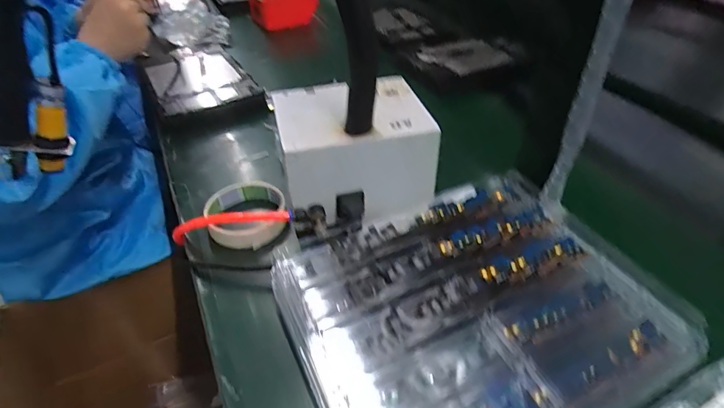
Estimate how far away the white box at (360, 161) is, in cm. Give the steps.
Edge pixels: (278, 134), (441, 134)
True size ≈ 17.9 cm
Size in pixels = 441 - 278 = 163 px
Focal length ≈ 440 px
Distance = focal length * true size / size in pixels = 440 * 17.9 / 163 = 48.3 cm
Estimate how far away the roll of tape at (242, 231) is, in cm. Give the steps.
Edge pixels: (203, 209), (285, 208)
True size ≈ 9.0 cm
Size in pixels = sqrt((285 - 203)^2 + (209 - 208)^2) = 82 px
Distance = focal length * true size / size in pixels = 440 * 9.0 / 82 = 48.3 cm
